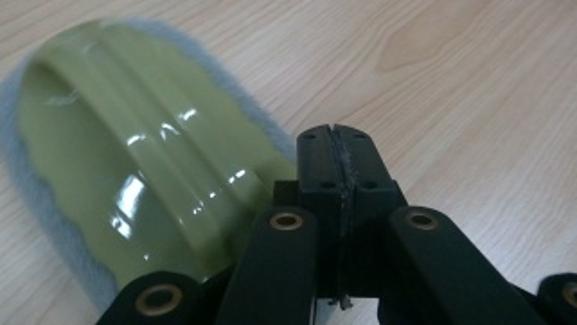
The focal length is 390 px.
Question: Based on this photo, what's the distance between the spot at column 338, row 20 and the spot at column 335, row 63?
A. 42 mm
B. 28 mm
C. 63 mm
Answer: B

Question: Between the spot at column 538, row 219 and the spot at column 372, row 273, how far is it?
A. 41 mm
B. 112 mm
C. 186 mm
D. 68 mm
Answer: B

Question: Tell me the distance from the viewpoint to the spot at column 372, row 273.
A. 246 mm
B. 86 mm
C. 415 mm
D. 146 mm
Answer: B

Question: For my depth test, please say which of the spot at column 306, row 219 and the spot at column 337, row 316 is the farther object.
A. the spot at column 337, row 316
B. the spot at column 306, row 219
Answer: A

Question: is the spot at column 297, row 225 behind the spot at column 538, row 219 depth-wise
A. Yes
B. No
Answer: B

